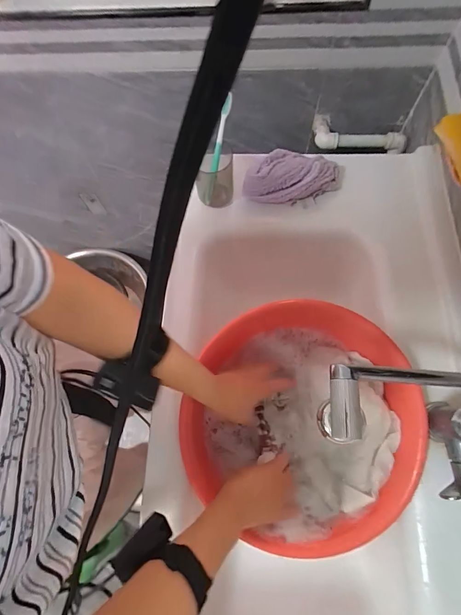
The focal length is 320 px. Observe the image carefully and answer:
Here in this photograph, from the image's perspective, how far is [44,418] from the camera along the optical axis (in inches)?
11.06

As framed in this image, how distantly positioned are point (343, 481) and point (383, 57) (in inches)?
32.51

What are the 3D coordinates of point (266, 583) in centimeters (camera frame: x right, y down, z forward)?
(5.8, 44.4, 51.9)

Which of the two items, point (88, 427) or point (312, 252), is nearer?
point (88, 427)

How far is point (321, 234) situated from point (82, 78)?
679 millimetres

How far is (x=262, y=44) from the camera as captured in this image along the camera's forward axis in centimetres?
68.6

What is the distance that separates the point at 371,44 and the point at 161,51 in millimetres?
452

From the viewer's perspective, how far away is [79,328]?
12.92 inches

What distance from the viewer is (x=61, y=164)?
0.981 meters

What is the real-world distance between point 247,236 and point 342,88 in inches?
17.06

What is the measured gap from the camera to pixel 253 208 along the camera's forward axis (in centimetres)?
64.7

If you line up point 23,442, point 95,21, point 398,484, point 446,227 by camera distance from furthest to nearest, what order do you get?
1. point 95,21
2. point 446,227
3. point 398,484
4. point 23,442

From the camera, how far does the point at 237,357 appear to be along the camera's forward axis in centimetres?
57.8

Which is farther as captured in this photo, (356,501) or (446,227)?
(446,227)

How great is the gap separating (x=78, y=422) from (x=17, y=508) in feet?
0.591

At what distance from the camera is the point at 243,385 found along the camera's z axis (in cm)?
46.3

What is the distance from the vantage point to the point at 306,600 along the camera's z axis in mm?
495

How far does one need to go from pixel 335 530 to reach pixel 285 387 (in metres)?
0.219

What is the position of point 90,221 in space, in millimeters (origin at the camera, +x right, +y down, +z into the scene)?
(-551, -339, 1272)

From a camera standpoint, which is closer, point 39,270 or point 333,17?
point 39,270

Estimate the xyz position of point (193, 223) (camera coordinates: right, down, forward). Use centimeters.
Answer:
(-7.4, -16.9, 64.6)

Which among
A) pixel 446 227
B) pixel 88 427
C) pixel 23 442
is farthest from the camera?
pixel 446 227

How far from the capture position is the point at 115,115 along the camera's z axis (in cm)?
84.0
